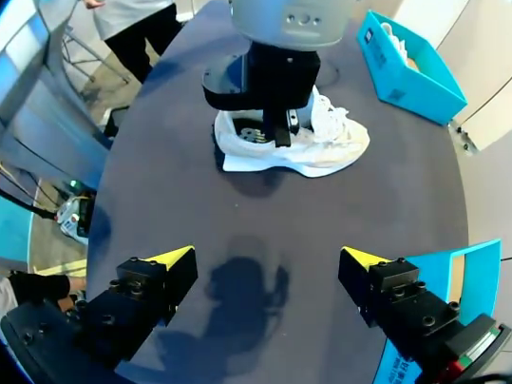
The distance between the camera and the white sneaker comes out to 31.1 centimetres.
